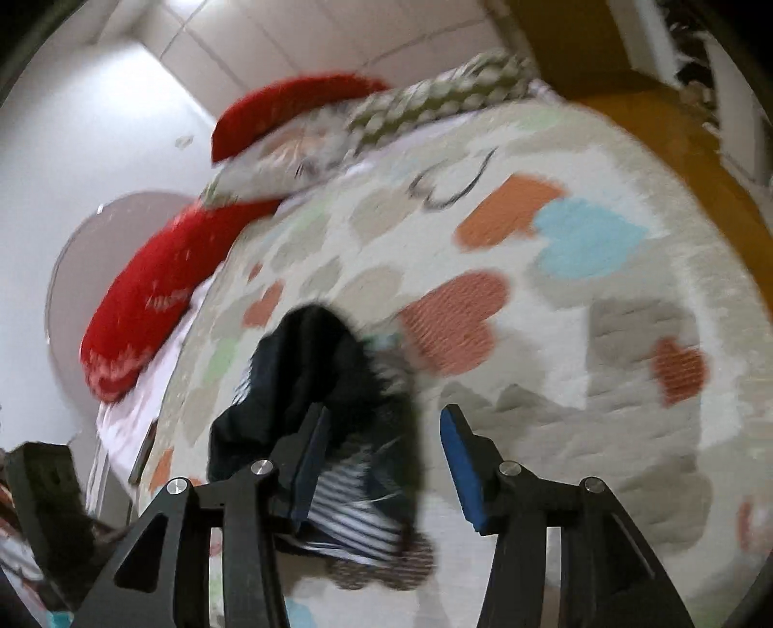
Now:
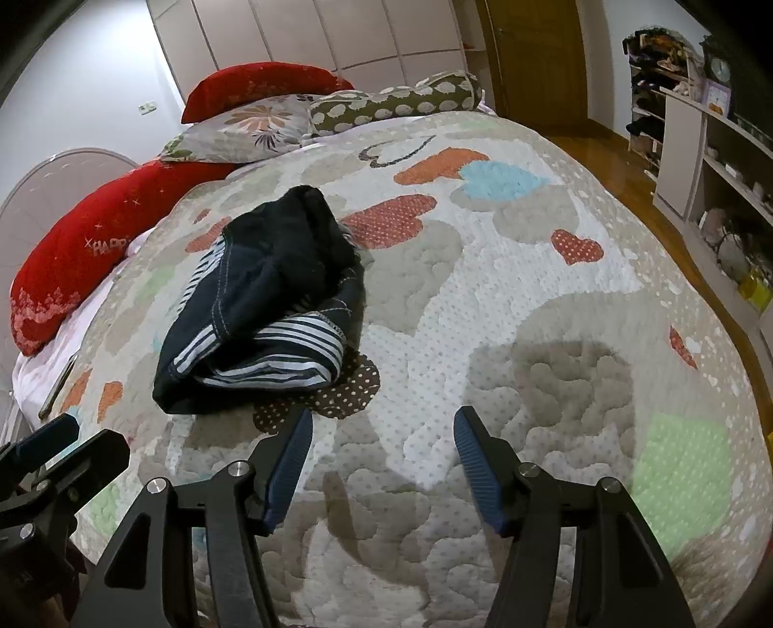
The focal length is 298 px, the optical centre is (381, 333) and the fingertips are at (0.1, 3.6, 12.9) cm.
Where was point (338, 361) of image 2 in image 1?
[394, 550]
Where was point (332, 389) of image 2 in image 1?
[394, 568]
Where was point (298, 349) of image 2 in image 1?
[353, 541]
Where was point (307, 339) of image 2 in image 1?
[357, 535]
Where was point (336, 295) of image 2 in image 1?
[383, 469]
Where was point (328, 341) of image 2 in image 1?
[379, 537]
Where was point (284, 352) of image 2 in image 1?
[339, 538]
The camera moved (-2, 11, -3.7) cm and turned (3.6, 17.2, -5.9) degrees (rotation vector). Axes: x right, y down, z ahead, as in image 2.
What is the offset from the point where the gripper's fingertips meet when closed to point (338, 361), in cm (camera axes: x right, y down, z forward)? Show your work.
Match in image 1: (394, 550)
Lens distortion: too large to triangulate
Estimated depth ≈ 15.6 cm
Right of the camera = (x - centre x) · depth / focal length = (338 - 381) · 15.6 / 298 = -2.3 cm
Down from the camera = (y - centre y) · depth / focal length = (361 - 333) · 15.6 / 298 = 1.5 cm
Offset = (right, down, depth) - fingertips = (-2.3, 1.5, 15.6) - (0.1, 3.6, 12.9) = (-2.4, -2.1, 2.7) cm
Is that point where the fingertips would close? no
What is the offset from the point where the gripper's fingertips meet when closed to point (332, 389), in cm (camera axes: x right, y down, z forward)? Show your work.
Match in image 1: (394, 568)
Lens distortion: too large to triangulate
Estimated depth ≈ 16.1 cm
Right of the camera = (x - centre x) · depth / focal length = (332 - 381) · 16.1 / 298 = -2.6 cm
Down from the camera = (y - centre y) · depth / focal length = (389 - 333) · 16.1 / 298 = 3.0 cm
Offset = (right, down, depth) - fingertips = (-2.6, 3.0, 16.1) - (0.1, 3.6, 12.9) = (-2.7, -0.6, 3.2) cm
Is that point where the fingertips would close? no
